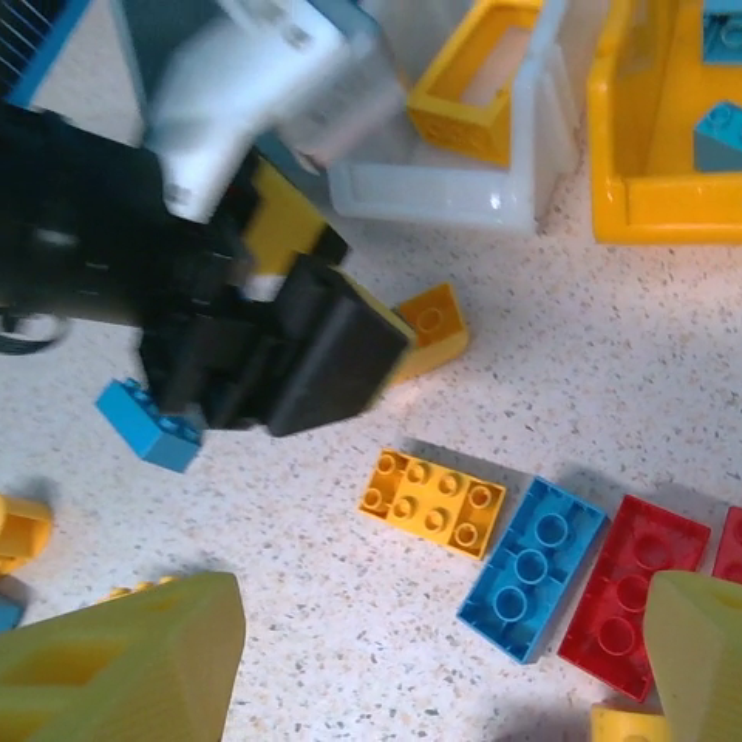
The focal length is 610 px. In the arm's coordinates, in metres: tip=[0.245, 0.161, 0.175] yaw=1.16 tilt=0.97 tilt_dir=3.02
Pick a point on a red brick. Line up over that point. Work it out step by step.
Red brick: pixel (634, 592)
Where the gripper would land: (599, 641)
Gap right in the image: about 0.014 m
Gap up in the image: about 0.016 m
Image right, in the arm's axes = (cos(yaw), sin(yaw)) = (cos(1.16), sin(1.16)) = (0.399, 0.917)
Image up, in the arm's axes = (-sin(yaw), cos(yaw)) = (-0.917, 0.399)
Move = gap right * image right + gap up * image up = 0.014 * (0.399, 0.917) + 0.016 * (-0.917, 0.399) = (-0.009, 0.019) m
New position = tip + move = (0.245, 0.161) + (-0.009, 0.019) = (0.236, 0.180) m
Length of the move = sqrt((-0.009)^2 + 0.019^2) = 0.021 m
Lined up already (within 0.02 m)? 0.021 >= 0.02, so no
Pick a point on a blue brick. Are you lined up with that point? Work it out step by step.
Blue brick: pixel (532, 568)
Where the gripper would land: (599, 641)
Gap right in the image: about -0.023 m
Gap up in the image: about 0.027 m
Image right, in the arm's axes = (cos(yaw), sin(yaw)) = (cos(1.16), sin(1.16)) = (0.399, 0.917)
Image up, in the arm's axes = (-sin(yaw), cos(yaw)) = (-0.917, 0.399)
Move = gap right * image right + gap up * image up = -0.023 * (0.399, 0.917) + 0.027 * (-0.917, 0.399) = (-0.034, -0.010) m
New position = tip + move = (0.245, 0.161) + (-0.034, -0.010) = (0.211, 0.151) m
Length of the move = sqrt((-0.034)^2 + (-0.010)^2) = 0.035 m
Lined up (within 0.02 m)? 0.035 >= 0.02, so no
